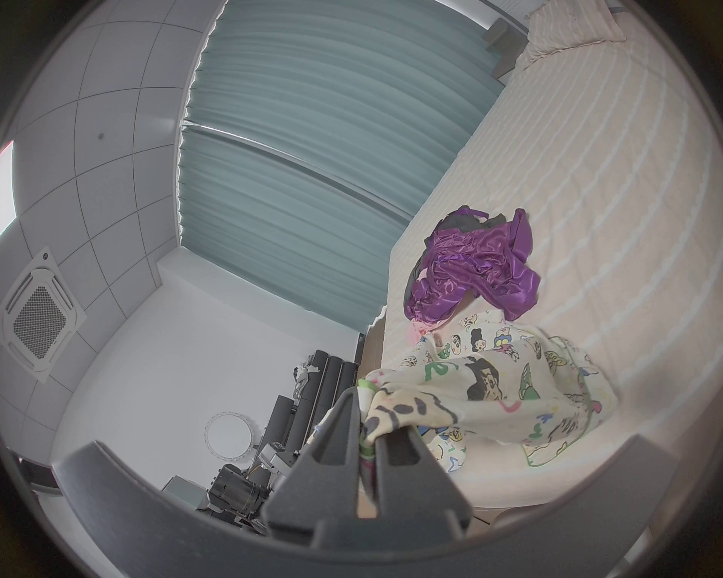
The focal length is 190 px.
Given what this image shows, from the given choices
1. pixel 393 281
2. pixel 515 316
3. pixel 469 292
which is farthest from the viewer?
pixel 393 281

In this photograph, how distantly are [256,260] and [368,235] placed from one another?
1339 mm

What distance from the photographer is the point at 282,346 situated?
2.235 m

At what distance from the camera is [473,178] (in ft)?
2.310

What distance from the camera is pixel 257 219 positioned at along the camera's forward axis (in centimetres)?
176.1

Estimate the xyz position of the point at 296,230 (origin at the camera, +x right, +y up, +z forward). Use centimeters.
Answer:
(-63.3, 57.4, 180.6)

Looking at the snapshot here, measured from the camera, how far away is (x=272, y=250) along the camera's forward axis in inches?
77.80

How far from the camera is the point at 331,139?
1258 millimetres

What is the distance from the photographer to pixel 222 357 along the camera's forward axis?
185.0 cm

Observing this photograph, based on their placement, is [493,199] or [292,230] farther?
[292,230]

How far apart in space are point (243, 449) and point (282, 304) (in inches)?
65.80

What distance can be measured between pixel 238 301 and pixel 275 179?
1.430m

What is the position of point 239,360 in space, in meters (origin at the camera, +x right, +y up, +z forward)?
(-1.387, -0.807, 1.930)

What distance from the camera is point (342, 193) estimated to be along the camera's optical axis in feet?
5.008

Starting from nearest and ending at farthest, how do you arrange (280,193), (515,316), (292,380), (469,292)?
(515,316), (469,292), (280,193), (292,380)

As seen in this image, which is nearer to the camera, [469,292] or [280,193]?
[469,292]

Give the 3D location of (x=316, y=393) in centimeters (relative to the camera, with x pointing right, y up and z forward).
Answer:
(-44.5, -104.7, 179.9)

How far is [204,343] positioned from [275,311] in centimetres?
94.2

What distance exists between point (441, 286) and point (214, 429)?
230.7 cm

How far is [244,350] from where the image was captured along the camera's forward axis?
2020 millimetres

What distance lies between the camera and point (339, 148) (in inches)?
51.12

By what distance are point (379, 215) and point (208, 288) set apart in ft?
6.927

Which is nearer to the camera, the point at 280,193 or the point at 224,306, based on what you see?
the point at 280,193
